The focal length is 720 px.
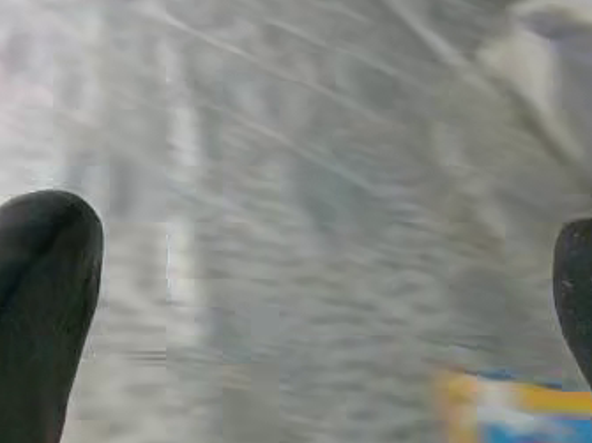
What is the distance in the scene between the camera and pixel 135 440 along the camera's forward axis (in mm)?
298

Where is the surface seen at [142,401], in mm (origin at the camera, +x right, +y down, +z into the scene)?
(-67, 78, 314)

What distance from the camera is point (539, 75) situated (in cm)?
59.0

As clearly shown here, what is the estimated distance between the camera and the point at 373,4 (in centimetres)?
80.0

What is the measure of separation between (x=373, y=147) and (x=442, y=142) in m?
0.064

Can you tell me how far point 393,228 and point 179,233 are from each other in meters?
0.136

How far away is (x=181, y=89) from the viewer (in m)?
0.554

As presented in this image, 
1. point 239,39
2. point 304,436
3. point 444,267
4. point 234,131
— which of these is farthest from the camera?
point 239,39

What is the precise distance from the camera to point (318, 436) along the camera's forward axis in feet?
1.041

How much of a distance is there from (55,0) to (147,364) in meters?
0.446

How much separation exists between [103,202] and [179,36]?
0.857 ft

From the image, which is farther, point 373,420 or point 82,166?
point 82,166

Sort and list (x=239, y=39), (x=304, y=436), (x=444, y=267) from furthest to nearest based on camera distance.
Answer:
(x=239, y=39)
(x=444, y=267)
(x=304, y=436)

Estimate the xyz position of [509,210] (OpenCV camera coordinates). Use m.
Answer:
(0.150, -0.008, 0.506)

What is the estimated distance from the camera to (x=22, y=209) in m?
0.090

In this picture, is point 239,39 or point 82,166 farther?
point 239,39

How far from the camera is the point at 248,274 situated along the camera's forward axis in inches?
15.51

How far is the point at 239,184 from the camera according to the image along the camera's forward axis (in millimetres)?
465

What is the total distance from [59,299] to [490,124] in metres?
0.569

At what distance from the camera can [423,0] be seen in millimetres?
839

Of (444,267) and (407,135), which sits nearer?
(444,267)

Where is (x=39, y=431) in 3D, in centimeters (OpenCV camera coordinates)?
(-2.8, 2.3, 8.0)

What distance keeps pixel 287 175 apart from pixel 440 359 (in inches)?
6.75
